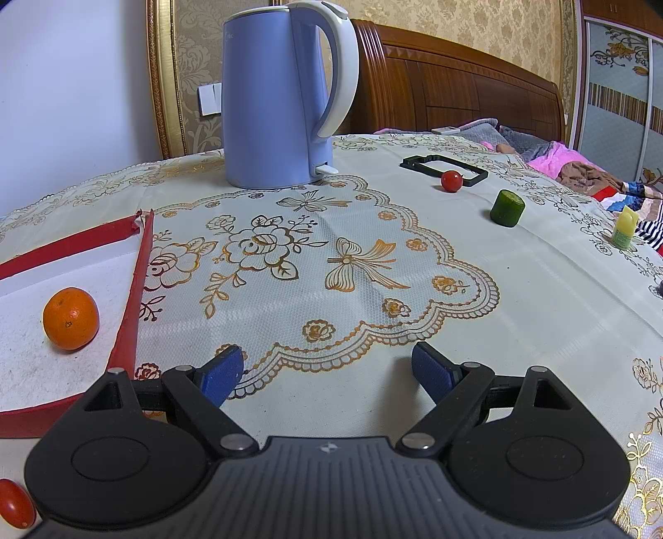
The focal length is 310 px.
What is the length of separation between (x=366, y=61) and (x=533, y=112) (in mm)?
1234

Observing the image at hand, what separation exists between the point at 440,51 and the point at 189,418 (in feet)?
4.503

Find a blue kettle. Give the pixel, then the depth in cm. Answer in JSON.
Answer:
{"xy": [286, 100], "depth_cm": 31.1}

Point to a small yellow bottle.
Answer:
(625, 230)

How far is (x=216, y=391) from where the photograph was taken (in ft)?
0.338

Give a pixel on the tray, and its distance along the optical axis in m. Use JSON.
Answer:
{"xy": [131, 315], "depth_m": 0.150}

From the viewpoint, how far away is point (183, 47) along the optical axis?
0.599 m

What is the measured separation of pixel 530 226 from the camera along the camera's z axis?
292 mm

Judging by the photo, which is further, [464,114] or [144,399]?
[464,114]

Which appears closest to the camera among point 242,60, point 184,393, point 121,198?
point 184,393

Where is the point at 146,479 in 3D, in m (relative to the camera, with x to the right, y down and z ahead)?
(-0.033, 0.037, 0.040)

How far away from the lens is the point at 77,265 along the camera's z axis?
9.00 inches

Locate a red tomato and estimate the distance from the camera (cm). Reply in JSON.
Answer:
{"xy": [451, 181], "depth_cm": 34.9}

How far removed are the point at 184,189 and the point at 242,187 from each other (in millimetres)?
90

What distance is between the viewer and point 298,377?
0.154m

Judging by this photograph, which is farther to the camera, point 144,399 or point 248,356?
point 248,356

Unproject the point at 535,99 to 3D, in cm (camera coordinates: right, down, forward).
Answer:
(123.4, -106.1, 131.6)

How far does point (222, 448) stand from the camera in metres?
0.054

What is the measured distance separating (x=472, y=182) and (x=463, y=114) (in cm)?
97.9

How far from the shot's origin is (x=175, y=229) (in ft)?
0.951

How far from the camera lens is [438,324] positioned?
0.600 feet
